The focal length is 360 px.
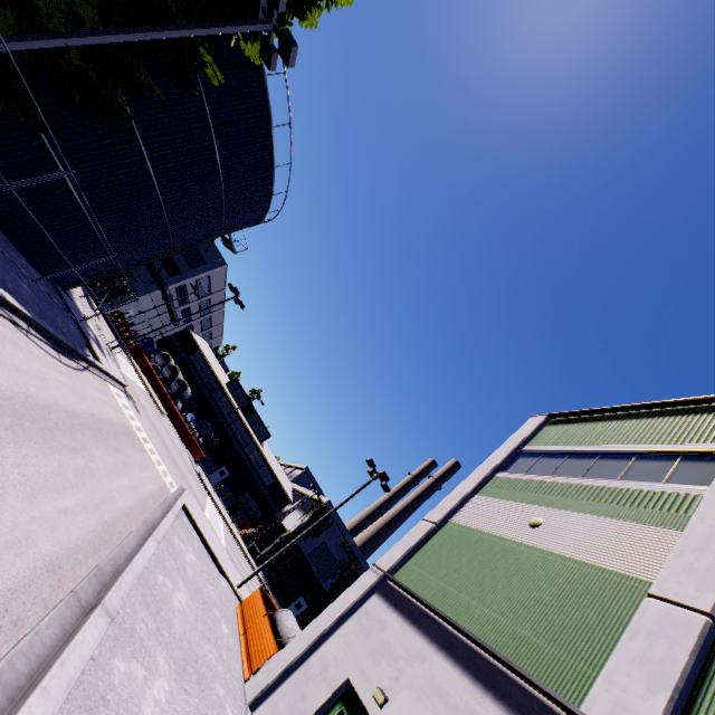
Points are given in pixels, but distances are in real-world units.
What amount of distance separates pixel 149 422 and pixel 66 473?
749 inches

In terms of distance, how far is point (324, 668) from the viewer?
9.73 meters

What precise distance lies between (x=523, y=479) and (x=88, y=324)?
24529 mm

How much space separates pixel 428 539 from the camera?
12.7m

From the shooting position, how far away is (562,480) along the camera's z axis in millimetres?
11523

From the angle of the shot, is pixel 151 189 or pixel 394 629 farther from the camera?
pixel 151 189

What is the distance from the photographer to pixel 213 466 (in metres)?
51.7

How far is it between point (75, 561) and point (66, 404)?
5.82m

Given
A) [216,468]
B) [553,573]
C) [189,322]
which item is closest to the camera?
[553,573]

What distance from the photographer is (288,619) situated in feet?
50.6

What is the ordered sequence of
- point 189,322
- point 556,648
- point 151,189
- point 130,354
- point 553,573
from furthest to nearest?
1. point 189,322
2. point 130,354
3. point 151,189
4. point 553,573
5. point 556,648

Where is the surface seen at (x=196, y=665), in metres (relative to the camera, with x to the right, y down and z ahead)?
(-3.94, 7.51, 8.72)

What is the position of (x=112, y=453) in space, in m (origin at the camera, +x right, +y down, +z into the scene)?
(-8.15, 3.17, 11.88)

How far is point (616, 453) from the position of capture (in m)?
11.4

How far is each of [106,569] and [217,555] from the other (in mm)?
13442

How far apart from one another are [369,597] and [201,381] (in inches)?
1833

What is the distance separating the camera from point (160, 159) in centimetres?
1574

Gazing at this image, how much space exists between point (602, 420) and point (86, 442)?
56.6ft

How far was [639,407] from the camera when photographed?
12.7 metres

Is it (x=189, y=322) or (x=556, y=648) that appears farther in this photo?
(x=189, y=322)

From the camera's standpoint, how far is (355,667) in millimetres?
9164

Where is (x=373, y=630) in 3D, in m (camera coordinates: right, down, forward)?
(0.45, 7.66, 10.03)

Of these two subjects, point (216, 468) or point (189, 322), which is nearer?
point (216, 468)
